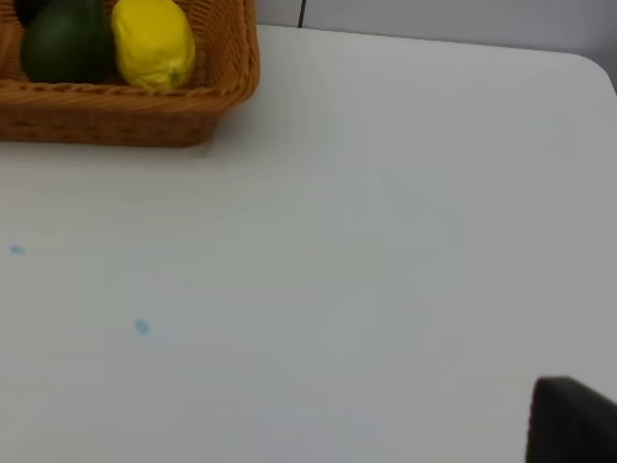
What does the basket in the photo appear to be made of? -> The basket appears to be made of woven wicker or a similar material.
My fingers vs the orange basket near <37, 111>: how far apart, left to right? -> Left 129mm
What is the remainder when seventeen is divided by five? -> The remainder is two.
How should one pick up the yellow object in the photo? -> It should be grasped gently around its sides and lifted upwards, clear of its neighbours.
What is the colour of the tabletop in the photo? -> White or pale grey
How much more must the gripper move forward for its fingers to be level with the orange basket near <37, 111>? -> 409mm
